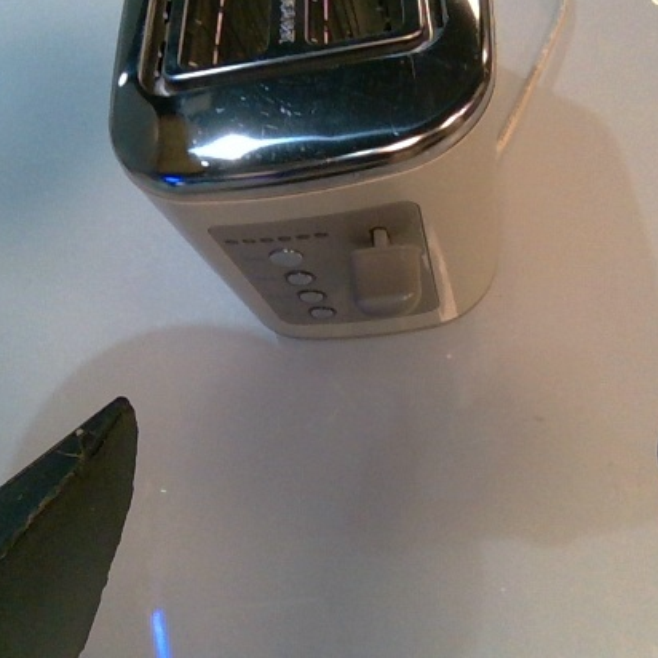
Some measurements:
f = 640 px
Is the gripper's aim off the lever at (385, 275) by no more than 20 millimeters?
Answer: No
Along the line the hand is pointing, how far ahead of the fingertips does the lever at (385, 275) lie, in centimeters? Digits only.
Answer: 14.6
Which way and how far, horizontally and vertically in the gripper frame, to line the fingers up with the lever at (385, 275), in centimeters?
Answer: 0.8 right; 5.5 down
